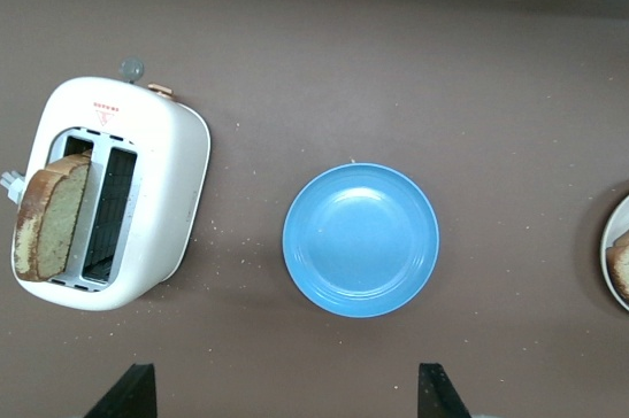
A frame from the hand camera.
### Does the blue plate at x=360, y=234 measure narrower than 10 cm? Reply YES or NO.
NO

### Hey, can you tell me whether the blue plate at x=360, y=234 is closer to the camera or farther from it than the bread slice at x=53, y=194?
farther

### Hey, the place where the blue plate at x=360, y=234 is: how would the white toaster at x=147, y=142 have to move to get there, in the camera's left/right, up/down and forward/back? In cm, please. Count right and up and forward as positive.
+21.3, -9.6, +17.0

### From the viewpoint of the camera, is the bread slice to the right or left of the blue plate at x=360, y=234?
left

